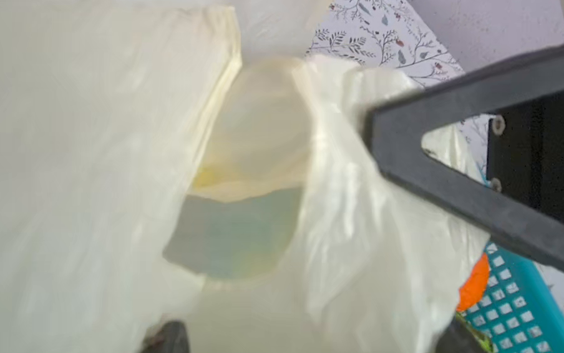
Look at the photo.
[request] So how far is the surface at (508, 45) from the surface at (347, 26)? Answer in millimetres.
[reply] roughly 293 mm
[request] So how far is the surface at (523, 334) from the surface at (408, 141)? Answer in millimetres.
[reply] roughly 325 mm
[request] So how far is the surface at (501, 308) from the surface at (508, 26)? Answer in millimetres.
[reply] roughly 481 mm
[request] Camera-to-surface at (508, 26) range? Answer in millimetres.
[reply] roughly 654 mm
[request] What's the z-distance of the surface at (519, 323) from the camera? Answer in millimetres.
[reply] roughly 350 mm
[request] Tell me whether the surface at (408, 141) is closer to the camera than the surface at (508, 45). Yes or no?
[reply] yes
[request] Report the depth value at the surface at (501, 308). Answer in millimetres.
[reply] roughly 378 mm
[request] which is nearer, the surface at (523, 334) or the surface at (347, 26)
[reply] the surface at (523, 334)
